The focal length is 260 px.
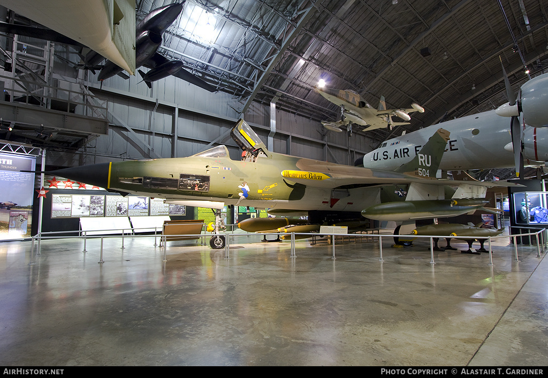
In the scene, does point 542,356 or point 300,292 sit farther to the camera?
point 300,292

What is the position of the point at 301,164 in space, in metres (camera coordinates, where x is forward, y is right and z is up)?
(8.68, 0.91, 0.84)

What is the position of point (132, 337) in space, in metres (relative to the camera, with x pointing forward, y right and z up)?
(2.48, -1.36, -1.42)

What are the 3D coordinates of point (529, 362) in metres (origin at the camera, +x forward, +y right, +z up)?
(2.02, 2.00, -1.36)

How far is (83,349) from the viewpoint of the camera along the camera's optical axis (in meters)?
2.23

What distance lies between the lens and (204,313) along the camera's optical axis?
3080 mm

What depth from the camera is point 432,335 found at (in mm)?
2480

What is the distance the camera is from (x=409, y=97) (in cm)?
2209

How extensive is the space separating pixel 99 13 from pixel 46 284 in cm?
454

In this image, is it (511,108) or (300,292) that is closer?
(300,292)

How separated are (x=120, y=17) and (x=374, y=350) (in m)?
4.09

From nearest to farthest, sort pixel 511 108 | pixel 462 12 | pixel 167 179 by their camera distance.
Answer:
pixel 511 108 → pixel 167 179 → pixel 462 12

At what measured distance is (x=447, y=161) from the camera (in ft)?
40.9

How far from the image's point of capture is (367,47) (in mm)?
17391

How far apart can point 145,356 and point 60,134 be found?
11793mm

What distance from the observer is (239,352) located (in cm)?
219

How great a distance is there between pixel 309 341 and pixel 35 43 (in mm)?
16653

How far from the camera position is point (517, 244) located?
10.1 m

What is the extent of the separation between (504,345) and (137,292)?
4.43 meters

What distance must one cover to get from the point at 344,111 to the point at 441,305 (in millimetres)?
13753

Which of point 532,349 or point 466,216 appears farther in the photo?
point 466,216

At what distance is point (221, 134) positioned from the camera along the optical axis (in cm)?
1731

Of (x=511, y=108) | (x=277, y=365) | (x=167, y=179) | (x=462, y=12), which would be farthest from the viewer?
(x=462, y=12)
